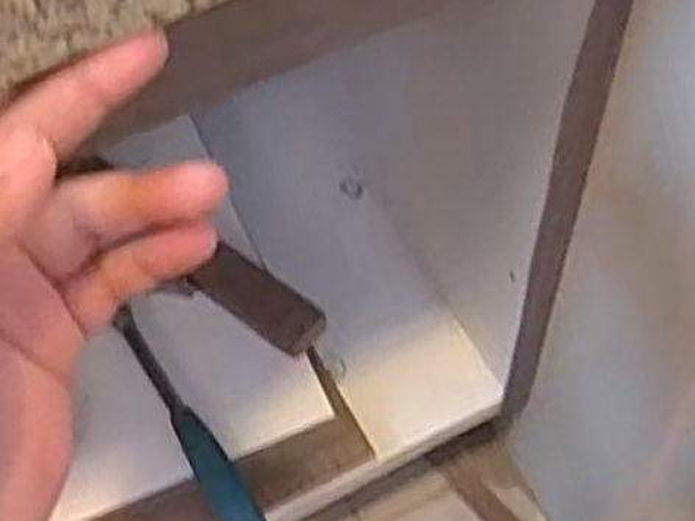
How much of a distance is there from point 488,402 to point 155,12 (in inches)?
20.63

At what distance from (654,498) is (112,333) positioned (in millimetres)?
431

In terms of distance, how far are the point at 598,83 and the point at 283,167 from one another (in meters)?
0.424

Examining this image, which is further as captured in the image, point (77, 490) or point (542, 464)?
point (542, 464)

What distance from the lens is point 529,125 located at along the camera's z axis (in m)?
0.547

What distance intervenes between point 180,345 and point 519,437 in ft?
0.971

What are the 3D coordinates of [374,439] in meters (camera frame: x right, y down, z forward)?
(0.019, 0.125, 0.758)

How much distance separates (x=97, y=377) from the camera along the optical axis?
74.1 cm

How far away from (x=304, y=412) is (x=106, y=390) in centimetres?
13.4

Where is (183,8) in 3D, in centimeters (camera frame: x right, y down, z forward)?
(-4.6, -7.0, 30.8)

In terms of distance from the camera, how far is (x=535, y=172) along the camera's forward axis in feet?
1.852

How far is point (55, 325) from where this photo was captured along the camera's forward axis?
321 millimetres

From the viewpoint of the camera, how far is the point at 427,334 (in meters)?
0.800

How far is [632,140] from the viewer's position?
52.2cm

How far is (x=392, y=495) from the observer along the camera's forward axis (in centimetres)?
88.3

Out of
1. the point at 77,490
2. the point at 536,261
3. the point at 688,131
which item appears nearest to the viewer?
the point at 688,131

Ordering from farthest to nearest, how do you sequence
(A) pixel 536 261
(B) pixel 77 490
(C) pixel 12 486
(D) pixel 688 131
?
(B) pixel 77 490 > (A) pixel 536 261 > (D) pixel 688 131 > (C) pixel 12 486

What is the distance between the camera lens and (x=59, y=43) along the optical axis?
298 millimetres

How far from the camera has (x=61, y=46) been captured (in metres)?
0.298

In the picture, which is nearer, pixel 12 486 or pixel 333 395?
pixel 12 486

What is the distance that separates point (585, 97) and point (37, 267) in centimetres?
29.0

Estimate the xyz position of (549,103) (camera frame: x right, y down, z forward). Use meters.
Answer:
(0.096, -0.074, 0.519)

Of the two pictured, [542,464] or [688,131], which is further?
[542,464]
